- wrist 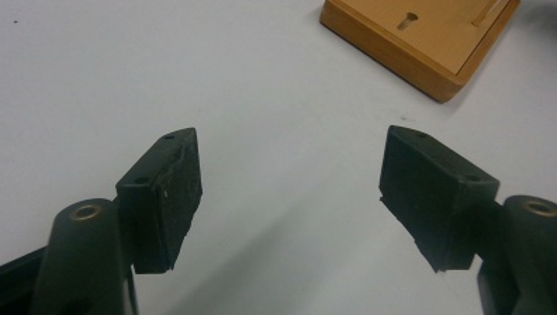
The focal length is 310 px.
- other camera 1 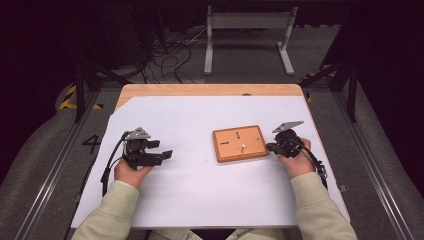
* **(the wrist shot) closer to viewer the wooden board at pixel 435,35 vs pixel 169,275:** Pixel 169,275
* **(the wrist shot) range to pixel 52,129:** 16 centimetres
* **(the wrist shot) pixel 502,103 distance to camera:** 25 centimetres
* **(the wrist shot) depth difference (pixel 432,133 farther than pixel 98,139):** 5 centimetres
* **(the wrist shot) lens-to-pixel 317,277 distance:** 15 centimetres
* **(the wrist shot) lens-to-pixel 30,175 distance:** 14 centimetres
